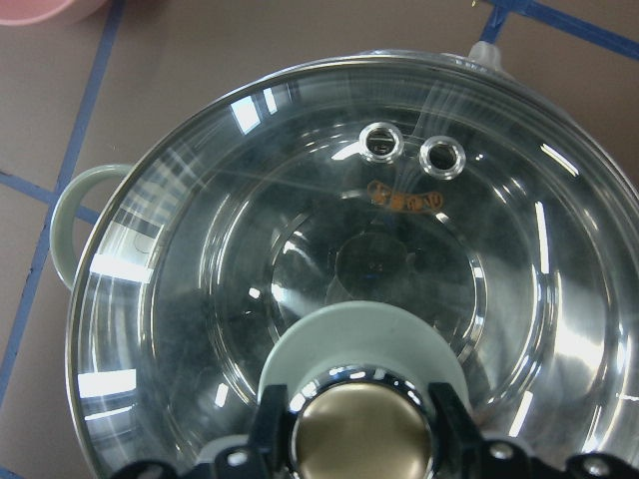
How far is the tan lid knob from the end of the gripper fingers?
3 cm.
